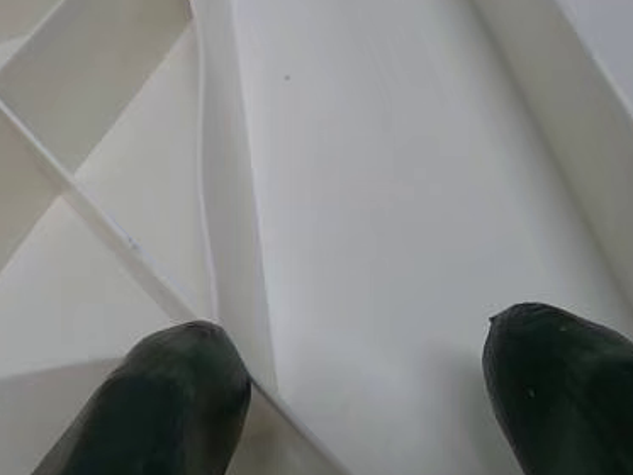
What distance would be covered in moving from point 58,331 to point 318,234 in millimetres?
57

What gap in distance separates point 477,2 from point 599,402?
0.131 metres

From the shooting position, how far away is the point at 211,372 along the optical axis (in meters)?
0.081

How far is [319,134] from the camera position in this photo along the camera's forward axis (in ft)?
0.528

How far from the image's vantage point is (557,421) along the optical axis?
2.98 inches

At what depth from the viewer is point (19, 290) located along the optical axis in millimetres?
151

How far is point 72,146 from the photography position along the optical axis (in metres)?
0.166

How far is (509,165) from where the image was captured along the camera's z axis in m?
0.143

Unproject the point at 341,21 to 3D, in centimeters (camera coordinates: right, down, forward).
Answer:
(0.7, -5.6, 18.5)

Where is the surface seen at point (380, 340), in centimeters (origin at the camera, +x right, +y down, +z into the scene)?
(1.2, 1.8, 12.2)

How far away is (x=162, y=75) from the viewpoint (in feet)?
0.627

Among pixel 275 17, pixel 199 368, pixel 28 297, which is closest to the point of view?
pixel 199 368

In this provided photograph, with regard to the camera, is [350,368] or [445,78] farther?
[445,78]

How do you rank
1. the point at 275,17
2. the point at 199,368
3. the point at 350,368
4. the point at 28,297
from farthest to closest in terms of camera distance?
the point at 275,17 > the point at 28,297 > the point at 350,368 > the point at 199,368

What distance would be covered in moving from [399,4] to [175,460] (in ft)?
0.487

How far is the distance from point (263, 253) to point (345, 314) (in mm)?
25

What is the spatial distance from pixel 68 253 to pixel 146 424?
3.82 inches

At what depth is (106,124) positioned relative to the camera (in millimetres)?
175

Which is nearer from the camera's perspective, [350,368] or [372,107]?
[350,368]

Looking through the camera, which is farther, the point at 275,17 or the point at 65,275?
the point at 275,17

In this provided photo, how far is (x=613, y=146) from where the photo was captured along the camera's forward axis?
13.4 cm

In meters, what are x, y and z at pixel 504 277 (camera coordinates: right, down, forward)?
(0.035, 0.007, 0.126)
